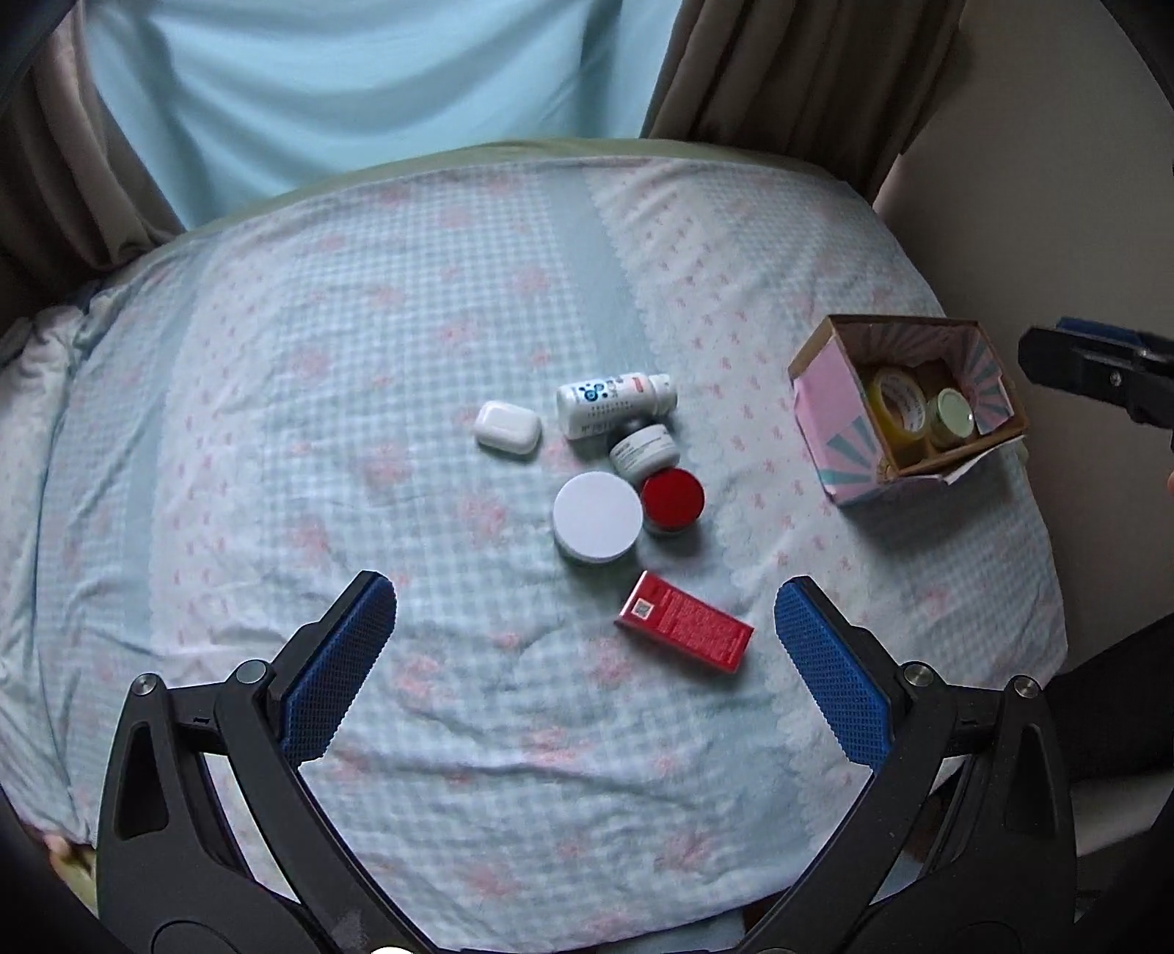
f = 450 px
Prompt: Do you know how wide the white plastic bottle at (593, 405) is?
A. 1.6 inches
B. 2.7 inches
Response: A

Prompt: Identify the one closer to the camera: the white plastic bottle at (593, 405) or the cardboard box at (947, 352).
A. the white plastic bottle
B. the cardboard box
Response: A

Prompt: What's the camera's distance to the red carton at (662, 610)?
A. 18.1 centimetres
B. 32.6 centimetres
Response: B

